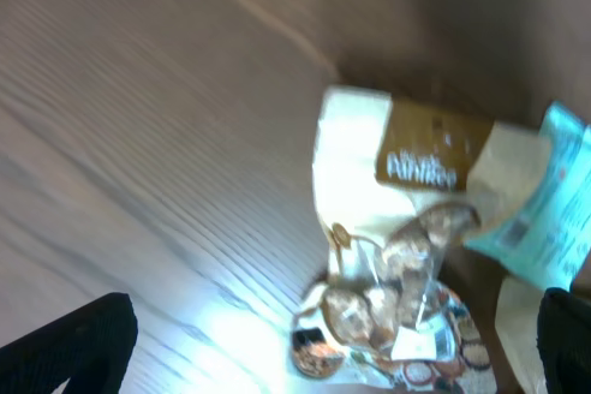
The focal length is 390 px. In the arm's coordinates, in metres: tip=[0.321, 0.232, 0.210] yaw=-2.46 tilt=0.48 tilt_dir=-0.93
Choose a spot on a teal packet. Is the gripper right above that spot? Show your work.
Teal packet: pixel (541, 243)
Going straight down, the gripper lands at: (309, 226)
Gap right in the image ≈ 0.174 m
Gap up in the image ≈ -0.007 m
Image right, in the arm's axes = (cos(yaw), sin(yaw)) = (cos(-2.46), sin(-2.46)) = (-0.777, -0.630)
Image up, in the arm's axes = (-sin(yaw), cos(yaw)) = (0.630, -0.777)
Move = gap right * image right + gap up * image up = 0.174 * (-0.777, -0.630) + (-0.007) * (0.630, -0.777) = (-0.140, -0.104) m
Goal = tip + move = (0.321, 0.232) + (-0.140, -0.104) = (0.181, 0.128) m
Distance to move = sqrt((-0.140)^2 + (-0.104)^2) = 0.174 m
Lined up (within 0.02 m)? 0.174 >= 0.02, so no
